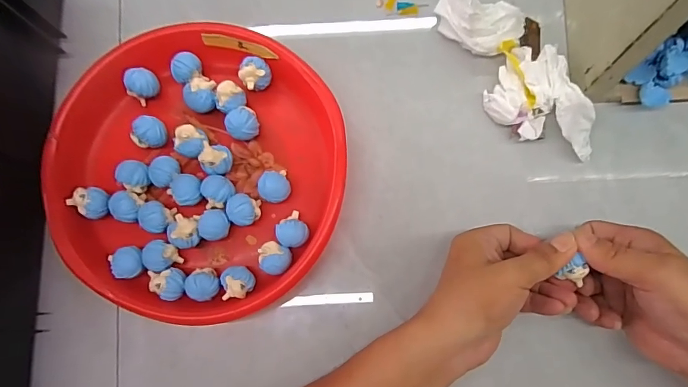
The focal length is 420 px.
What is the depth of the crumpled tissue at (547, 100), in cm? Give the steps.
Edge pixels: (505, 54), (586, 160)
Physical size ≈ 11.9 cm
Size in the image = sqrt((586 - 505)^2 + (160 - 54)^2) = 133 px
Depth = focal length * physical size / size in the image = 420 * 11.9 / 133 = 37.6 cm
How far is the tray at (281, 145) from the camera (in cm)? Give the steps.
Edge pixels: (41, 174), (347, 174)
Physical size ≈ 27.0 cm
Size in the image = 347 - 41 = 306 px
Depth = focal length * physical size / size in the image = 420 * 27.0 / 306 = 37.1 cm
